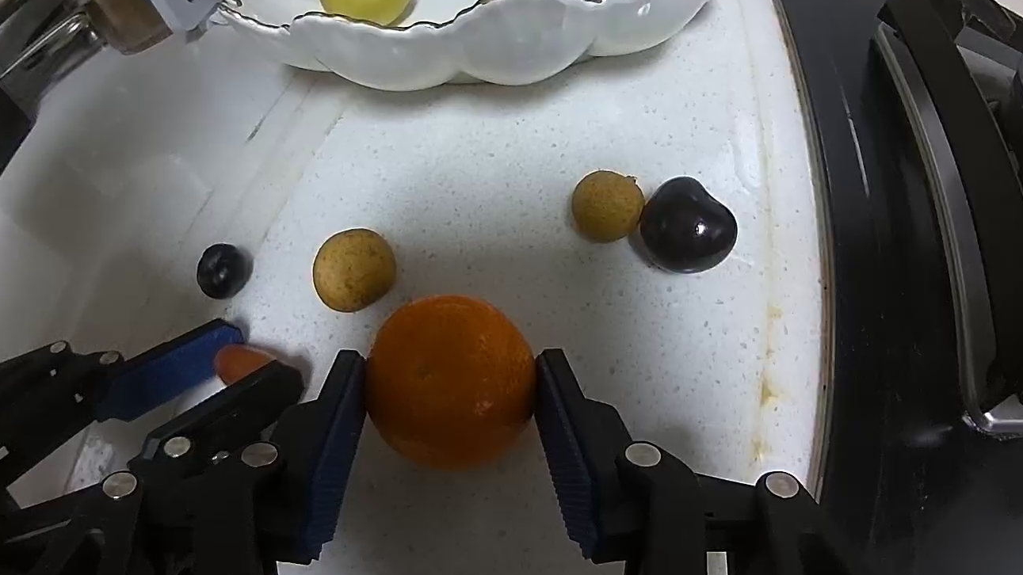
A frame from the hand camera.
Edge to edge, how wide is the orange at pixel (448, 366)?
About 4.0 cm
Report the point-to-point distance between the orange at pixel (448, 366) and the scalloped white bowl at pixel (488, 16).
About 9.3 cm
The scalloped white bowl — depth?
About 12.7 cm
What's the camera depth reading for the orange at pixel (448, 366)?
About 10.6 cm
